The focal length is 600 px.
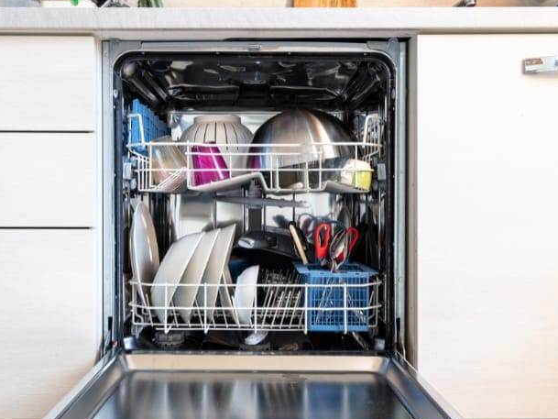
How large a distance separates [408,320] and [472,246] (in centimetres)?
16

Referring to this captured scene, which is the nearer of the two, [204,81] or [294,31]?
[294,31]

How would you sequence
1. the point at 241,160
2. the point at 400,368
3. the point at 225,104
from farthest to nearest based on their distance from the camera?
1. the point at 225,104
2. the point at 241,160
3. the point at 400,368

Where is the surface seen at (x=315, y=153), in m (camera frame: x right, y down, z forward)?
(0.07, -0.10, 1.09)

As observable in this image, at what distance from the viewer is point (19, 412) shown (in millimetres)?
978

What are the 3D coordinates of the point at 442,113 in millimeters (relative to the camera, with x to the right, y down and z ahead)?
(268, -158, 1010)

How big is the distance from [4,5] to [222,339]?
3.48 feet

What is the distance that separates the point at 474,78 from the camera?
1.01m

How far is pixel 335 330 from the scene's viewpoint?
1066 millimetres

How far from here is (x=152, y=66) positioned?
1165mm

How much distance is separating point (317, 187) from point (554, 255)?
42 centimetres

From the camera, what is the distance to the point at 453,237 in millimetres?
1008

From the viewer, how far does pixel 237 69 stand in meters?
1.20

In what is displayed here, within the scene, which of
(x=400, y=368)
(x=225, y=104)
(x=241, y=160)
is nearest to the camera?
(x=400, y=368)

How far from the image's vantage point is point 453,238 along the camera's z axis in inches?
39.7

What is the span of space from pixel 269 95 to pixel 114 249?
0.57 meters

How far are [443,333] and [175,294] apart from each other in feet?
1.60

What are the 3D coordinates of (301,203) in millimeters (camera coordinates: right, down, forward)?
(51, -14, 1366)

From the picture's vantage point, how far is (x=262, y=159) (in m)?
1.16

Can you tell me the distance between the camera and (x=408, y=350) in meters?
1.03

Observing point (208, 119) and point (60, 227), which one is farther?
point (208, 119)

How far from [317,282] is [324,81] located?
46cm

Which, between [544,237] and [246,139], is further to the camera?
[246,139]
